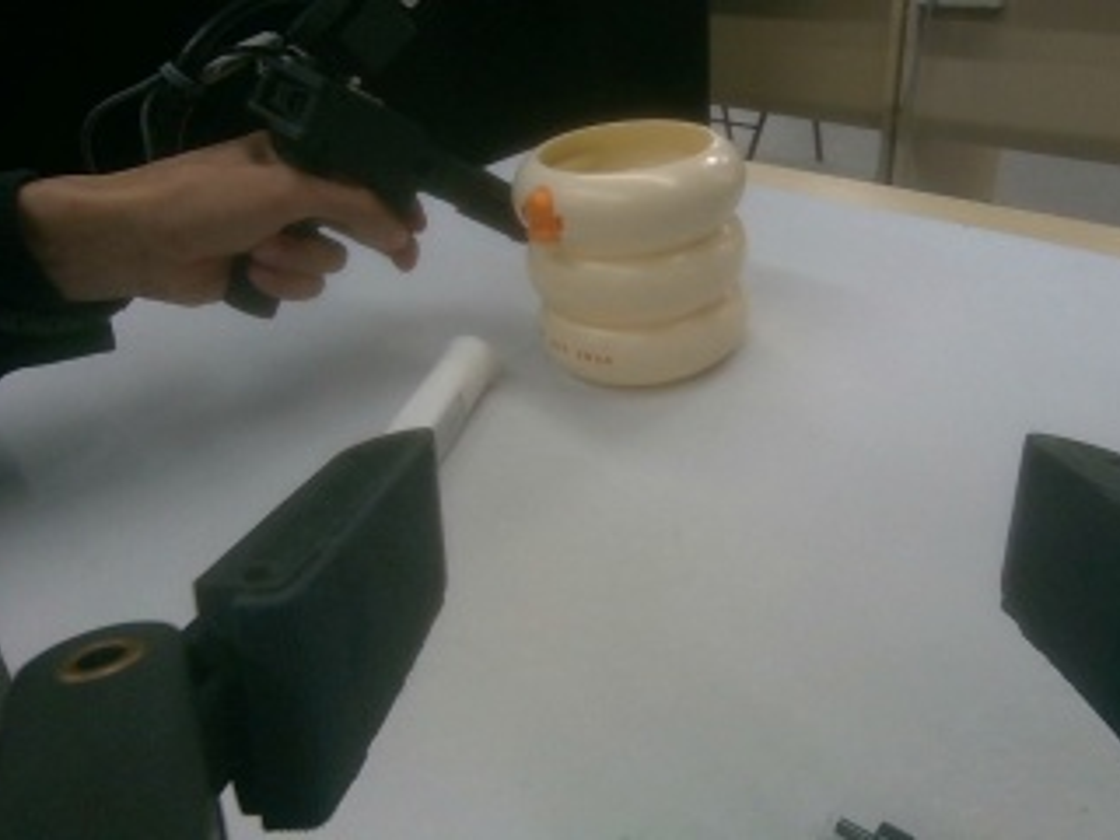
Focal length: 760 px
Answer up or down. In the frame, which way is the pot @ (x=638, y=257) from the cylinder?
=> up
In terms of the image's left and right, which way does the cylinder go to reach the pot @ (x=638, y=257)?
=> right
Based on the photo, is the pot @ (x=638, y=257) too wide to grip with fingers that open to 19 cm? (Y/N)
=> N
